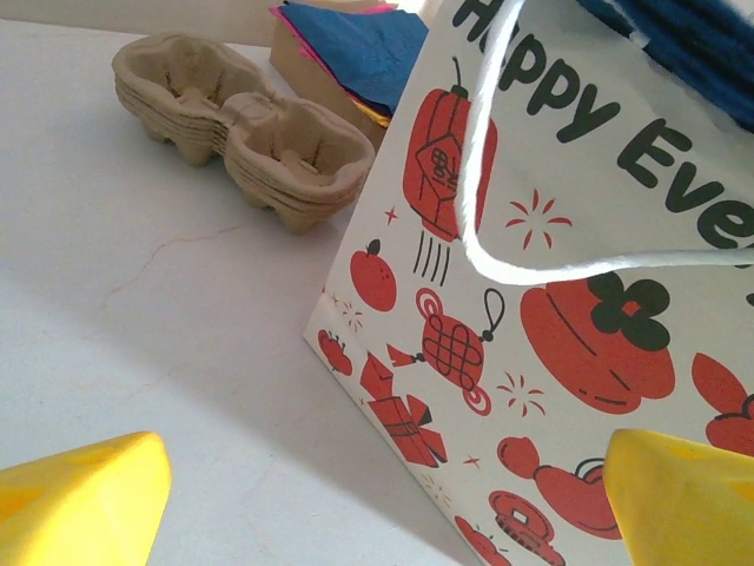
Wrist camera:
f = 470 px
Is the red-and-white gift bag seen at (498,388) on the gripper's right or left side? Right.
How far forward of the tool tip is the red-and-white gift bag, along the tool axis? Use meters. About 0.095 m.
